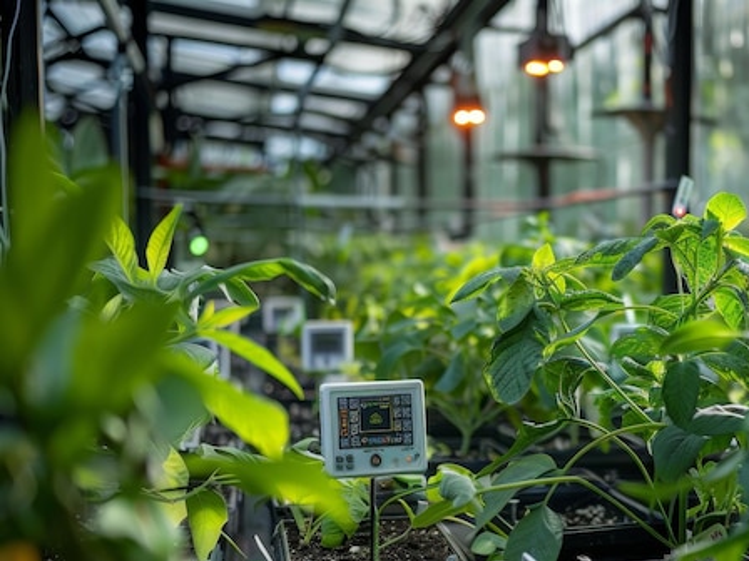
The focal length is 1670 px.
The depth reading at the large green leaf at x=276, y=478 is 1.28 metres.
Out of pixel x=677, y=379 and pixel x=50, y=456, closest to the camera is pixel x=50, y=456.
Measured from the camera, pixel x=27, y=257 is 1.23 metres away.
